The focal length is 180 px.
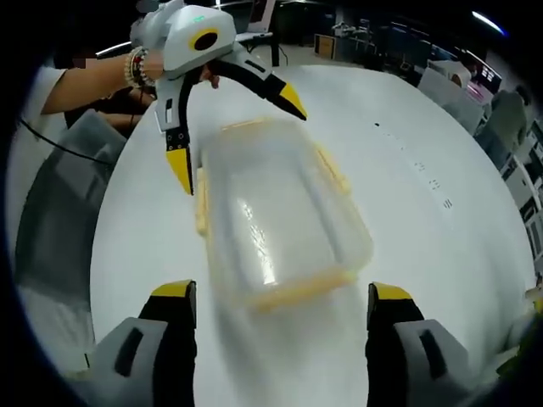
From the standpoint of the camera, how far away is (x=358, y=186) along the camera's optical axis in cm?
22.3

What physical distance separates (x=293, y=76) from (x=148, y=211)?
55.6cm

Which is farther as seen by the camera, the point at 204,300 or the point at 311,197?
the point at 311,197

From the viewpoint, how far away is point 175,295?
7.9 cm

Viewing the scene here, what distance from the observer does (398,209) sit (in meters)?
0.202

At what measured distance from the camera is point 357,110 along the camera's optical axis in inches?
13.40

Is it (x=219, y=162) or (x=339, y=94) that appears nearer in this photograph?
(x=219, y=162)

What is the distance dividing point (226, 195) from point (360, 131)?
266mm

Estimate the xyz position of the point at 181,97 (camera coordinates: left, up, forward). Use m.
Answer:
(0.098, 0.110, 0.138)

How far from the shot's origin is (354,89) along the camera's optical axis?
422 mm

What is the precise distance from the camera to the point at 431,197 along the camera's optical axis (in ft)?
0.691

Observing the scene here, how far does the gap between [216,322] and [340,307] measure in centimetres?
12.3

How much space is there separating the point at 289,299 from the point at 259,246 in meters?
0.065

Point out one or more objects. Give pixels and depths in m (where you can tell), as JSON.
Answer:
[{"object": "grey chair", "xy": [64, 220]}, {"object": "container", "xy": [276, 208], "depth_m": 0.211}]

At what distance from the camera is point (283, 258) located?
17.9cm

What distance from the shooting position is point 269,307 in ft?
0.500

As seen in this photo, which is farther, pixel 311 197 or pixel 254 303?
pixel 311 197

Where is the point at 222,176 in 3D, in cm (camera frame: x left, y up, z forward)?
(7.7, 4.1, 24.2)
